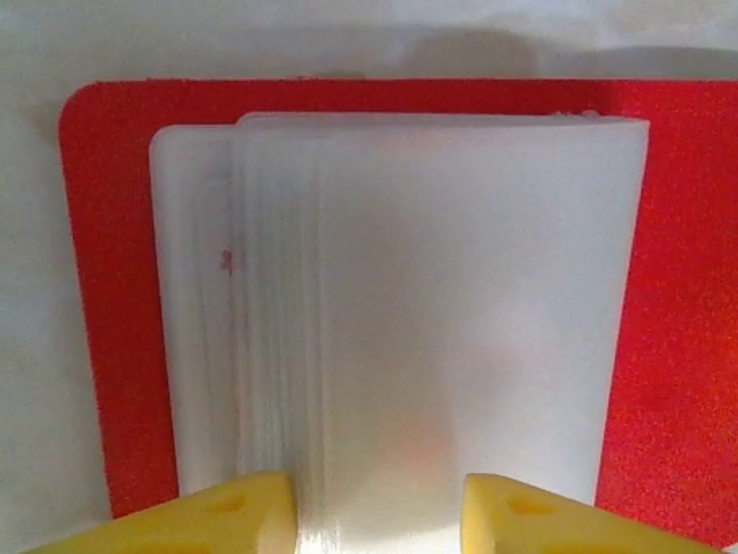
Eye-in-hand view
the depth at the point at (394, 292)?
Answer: Approx. 8.6 cm
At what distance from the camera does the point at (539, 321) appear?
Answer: Approx. 9.8 cm
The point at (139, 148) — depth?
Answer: Approx. 8.2 cm
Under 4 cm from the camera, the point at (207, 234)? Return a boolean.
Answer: False
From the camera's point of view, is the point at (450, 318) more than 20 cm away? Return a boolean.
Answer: False
